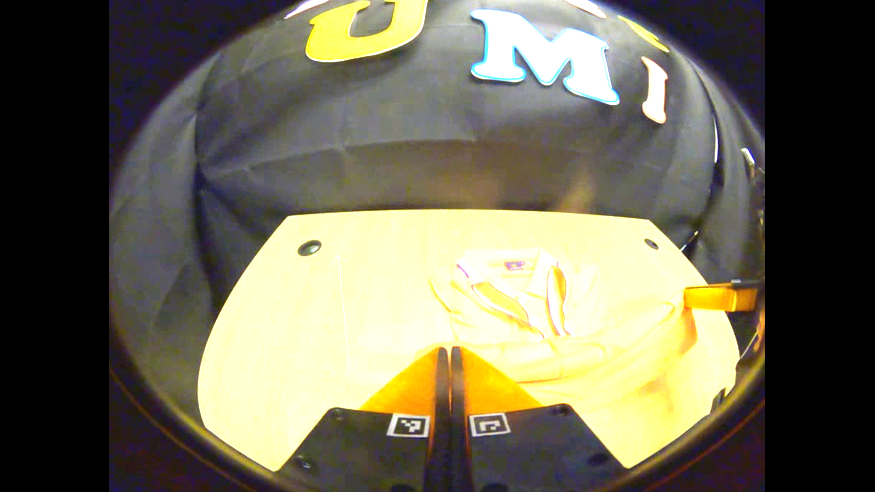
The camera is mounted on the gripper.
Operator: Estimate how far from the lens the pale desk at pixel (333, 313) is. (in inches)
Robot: 12.3 in.
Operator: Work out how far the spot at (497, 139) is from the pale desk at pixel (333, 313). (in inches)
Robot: 20.6 in.
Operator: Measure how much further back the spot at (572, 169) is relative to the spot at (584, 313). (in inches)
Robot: 8.9 in.
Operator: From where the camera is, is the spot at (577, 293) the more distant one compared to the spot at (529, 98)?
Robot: No.
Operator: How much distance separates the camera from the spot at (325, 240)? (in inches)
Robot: 18.6 in.
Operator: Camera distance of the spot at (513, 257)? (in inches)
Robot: 16.4 in.
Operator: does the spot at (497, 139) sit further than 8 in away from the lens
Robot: Yes.
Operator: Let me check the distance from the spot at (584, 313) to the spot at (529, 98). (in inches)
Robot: 20.1 in.
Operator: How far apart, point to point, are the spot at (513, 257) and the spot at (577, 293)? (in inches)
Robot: 5.6 in.
